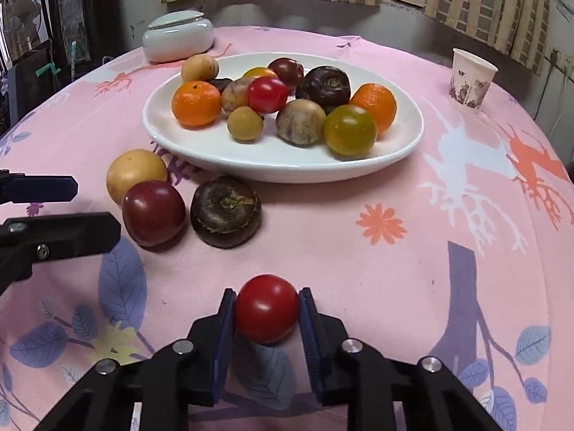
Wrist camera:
Input: If a laser pointer held at the small red tomato at <267, 313> put its dot on the dark red plum, in which direction across the image was it shining, right or left?
Output: left
Input: To reach the paper cup from the image centre, should the gripper move away from or towards the image's right edge?
Output: towards
Input: Sorting items by how far they are from the camera, closest first, does the dark brown fruit at <225, 211> come after the pale lidded ceramic jar?
Output: no
Input: If y increases upward from the bottom of the image, is the y of the dark red plum minus the y of the pale lidded ceramic jar negative or positive?
Output: negative
Input: Of the pale lidded ceramic jar or the paper cup, which one would someone be wrong to call the one on the right in this photo?
Output: the pale lidded ceramic jar
Input: Is `depth(the paper cup) - depth(the dark brown fruit at <225, 211>)` negative or positive?
Output: positive
